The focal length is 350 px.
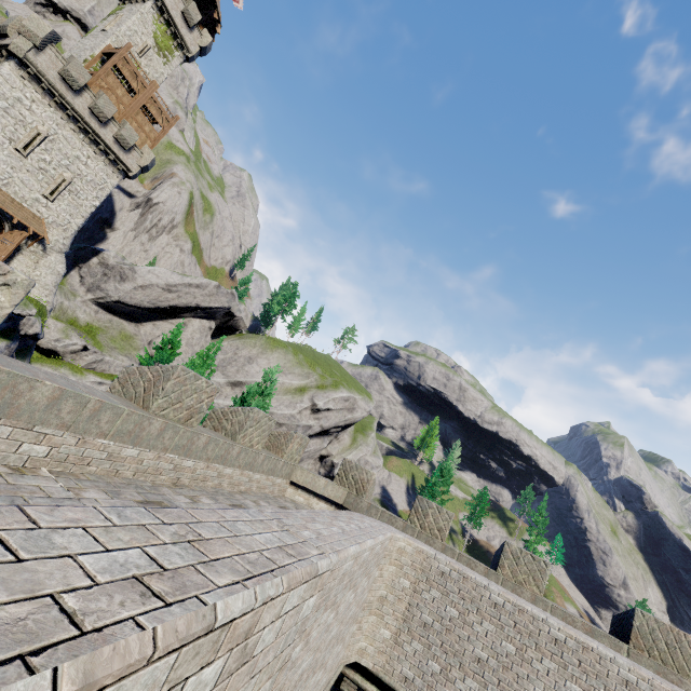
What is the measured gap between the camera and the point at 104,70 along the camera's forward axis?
29.1m

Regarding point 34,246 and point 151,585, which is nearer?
point 151,585

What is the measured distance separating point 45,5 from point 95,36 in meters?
47.2

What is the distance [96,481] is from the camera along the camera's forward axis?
504 cm

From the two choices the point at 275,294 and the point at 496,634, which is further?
the point at 275,294

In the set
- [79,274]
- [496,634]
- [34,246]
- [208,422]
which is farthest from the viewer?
[79,274]

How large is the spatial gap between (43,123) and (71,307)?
16.5m

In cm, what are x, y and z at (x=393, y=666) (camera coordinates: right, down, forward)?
(99, 659, 709)

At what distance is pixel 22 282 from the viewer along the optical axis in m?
3.97

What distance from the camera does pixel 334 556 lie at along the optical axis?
3.39 meters

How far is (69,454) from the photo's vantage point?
15.8 feet

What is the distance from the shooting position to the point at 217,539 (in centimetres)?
233

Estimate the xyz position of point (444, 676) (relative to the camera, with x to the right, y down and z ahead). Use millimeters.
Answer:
(1957, 6555, 6844)

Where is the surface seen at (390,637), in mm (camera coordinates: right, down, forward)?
(944, 6152, 7277)

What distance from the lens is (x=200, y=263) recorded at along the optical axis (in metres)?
65.9

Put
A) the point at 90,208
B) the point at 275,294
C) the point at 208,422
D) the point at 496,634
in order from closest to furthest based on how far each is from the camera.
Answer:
1. the point at 496,634
2. the point at 208,422
3. the point at 90,208
4. the point at 275,294

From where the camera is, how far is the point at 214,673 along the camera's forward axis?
1729 mm

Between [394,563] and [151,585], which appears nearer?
[151,585]

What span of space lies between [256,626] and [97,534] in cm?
107

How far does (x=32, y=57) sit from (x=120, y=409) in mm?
34831

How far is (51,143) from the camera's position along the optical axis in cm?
2756

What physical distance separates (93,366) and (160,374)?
116 ft

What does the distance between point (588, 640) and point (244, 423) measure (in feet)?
27.7
